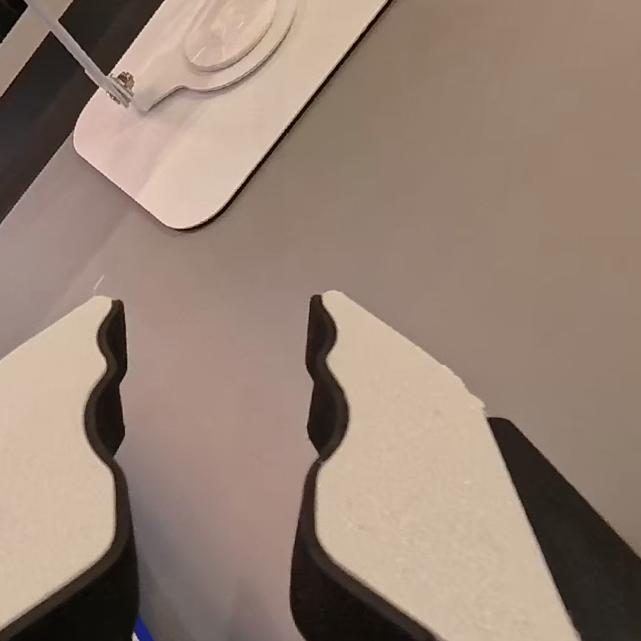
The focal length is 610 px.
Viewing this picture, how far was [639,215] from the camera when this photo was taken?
0.243 metres

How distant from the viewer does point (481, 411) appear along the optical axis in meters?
0.098

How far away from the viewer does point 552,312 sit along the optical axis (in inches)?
9.47

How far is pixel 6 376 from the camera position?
9.2cm

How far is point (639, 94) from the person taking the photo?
0.260m

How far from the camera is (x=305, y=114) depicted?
329 millimetres

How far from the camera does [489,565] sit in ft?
0.240

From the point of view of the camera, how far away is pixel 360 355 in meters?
0.108

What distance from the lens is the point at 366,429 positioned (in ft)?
0.299
